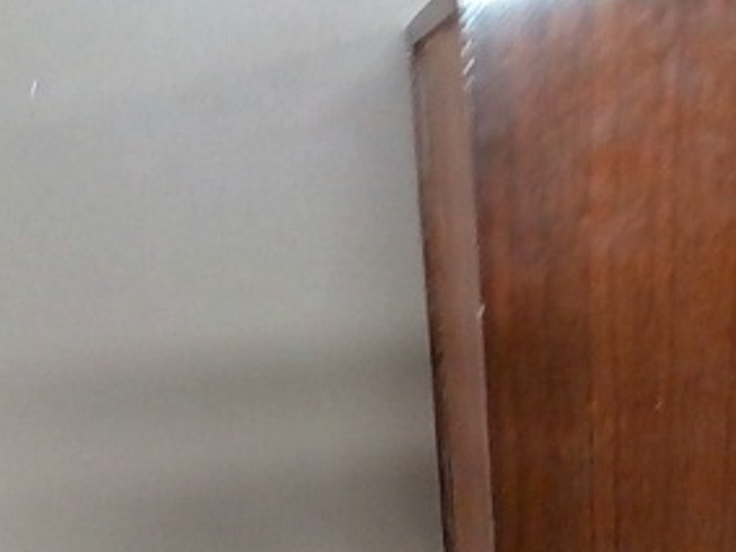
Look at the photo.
The depth at the spot at [172, 195] is 54.7 cm.
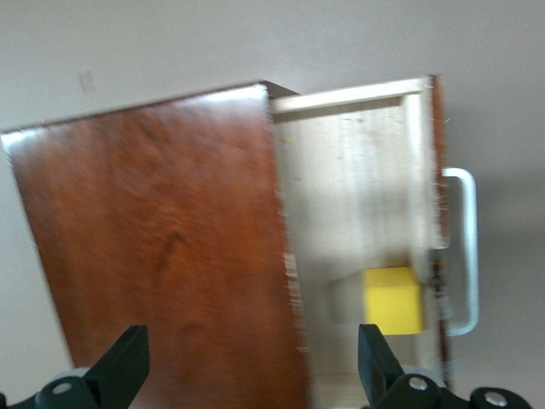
The depth at the spot at [491, 304] is 47.7 cm.
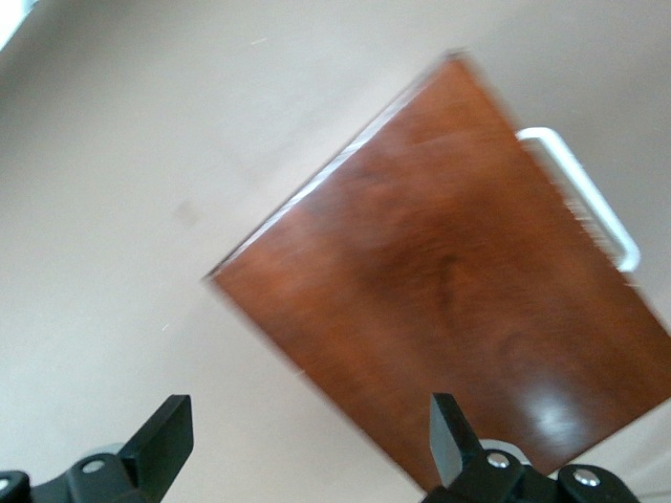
The depth at the spot at [308, 160] is 50.5 cm.
